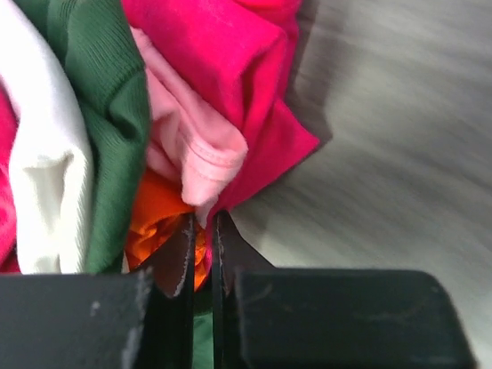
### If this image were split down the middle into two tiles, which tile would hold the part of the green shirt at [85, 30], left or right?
left

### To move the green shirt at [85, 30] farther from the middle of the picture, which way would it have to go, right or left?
left

